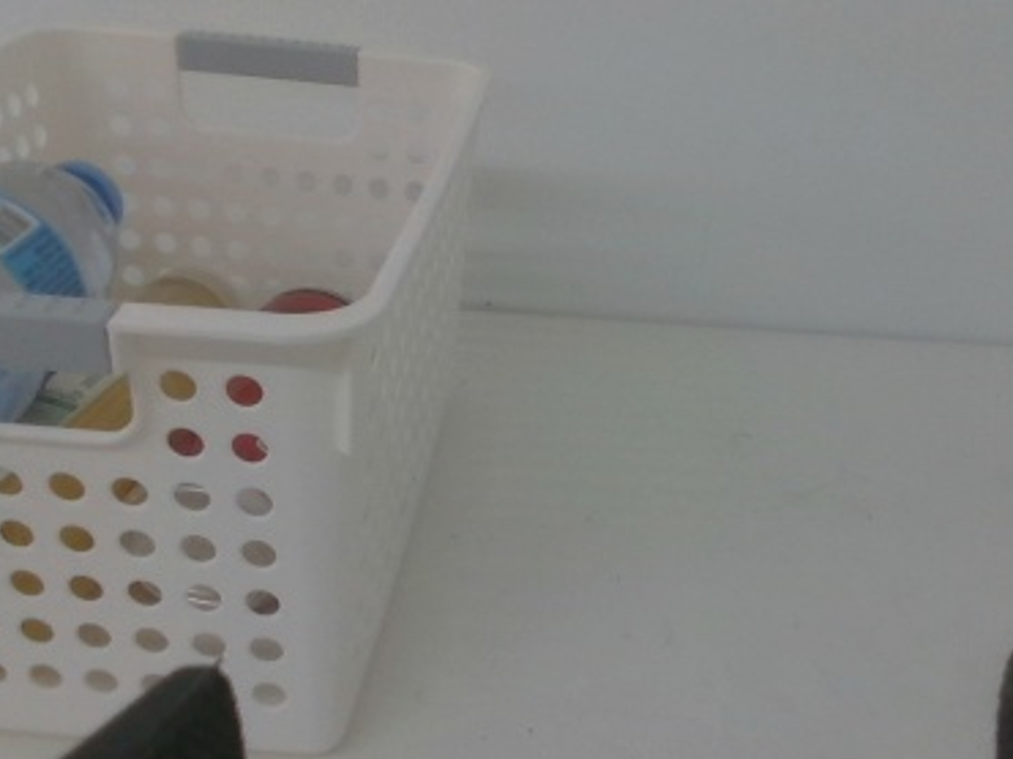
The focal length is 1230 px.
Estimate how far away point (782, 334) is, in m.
0.650
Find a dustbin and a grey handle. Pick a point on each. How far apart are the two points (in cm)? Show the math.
Dustbin: at (39, 563), depth ≈ 32.2 cm
Grey handle: at (268, 61), depth ≈ 50.2 cm
Gap in the image plane ≈ 18.4 cm
Depth gap = 50.2 - 32.2 = 18.0 cm
Distance = sqrt(gap in the image plane^2 + depth gap^2) = sqrt(18.4^2 + 18.0^2) = 25.7 cm
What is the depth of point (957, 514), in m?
0.511
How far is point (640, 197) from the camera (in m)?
0.628
